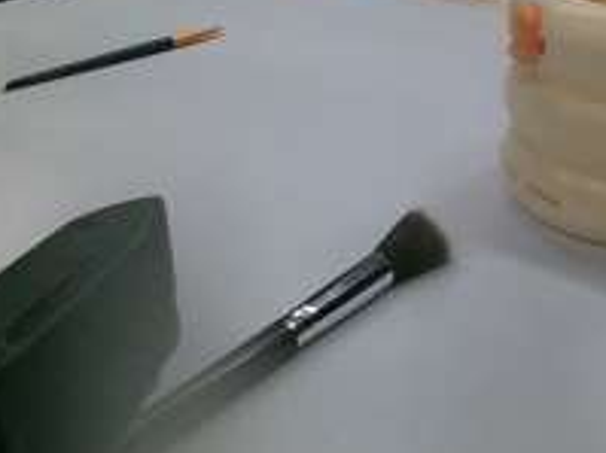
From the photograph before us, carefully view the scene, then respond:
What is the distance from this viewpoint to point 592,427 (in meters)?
0.19

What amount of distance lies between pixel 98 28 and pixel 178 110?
0.584ft

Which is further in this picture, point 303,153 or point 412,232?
point 303,153

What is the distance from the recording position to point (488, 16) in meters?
0.49

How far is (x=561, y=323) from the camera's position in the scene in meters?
0.23

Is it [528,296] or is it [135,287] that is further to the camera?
[528,296]

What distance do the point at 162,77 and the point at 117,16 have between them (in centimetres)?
14.2

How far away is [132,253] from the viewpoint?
0.268ft

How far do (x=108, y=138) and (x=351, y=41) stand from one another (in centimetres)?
18.4

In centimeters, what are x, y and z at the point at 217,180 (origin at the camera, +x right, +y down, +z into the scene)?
(-3.9, -2.3, 33.3)

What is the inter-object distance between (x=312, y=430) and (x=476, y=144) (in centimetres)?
18.5

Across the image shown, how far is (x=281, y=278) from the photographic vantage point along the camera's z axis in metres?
0.27

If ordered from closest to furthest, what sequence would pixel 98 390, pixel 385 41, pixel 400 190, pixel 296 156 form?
1. pixel 98 390
2. pixel 400 190
3. pixel 296 156
4. pixel 385 41

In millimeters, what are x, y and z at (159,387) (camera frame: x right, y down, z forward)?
(-45, 52, 233)

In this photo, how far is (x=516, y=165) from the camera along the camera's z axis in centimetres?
27.1

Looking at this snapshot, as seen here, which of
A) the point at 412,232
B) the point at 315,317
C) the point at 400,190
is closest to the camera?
the point at 315,317

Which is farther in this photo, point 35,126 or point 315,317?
point 35,126

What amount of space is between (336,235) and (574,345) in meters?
0.11

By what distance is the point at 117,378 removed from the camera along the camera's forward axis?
0.08 meters

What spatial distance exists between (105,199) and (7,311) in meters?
0.27

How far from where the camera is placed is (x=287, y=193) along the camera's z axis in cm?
31.7

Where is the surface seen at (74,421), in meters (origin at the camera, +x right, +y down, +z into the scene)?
(-0.022, 0.019, 0.073)

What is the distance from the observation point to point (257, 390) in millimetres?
225
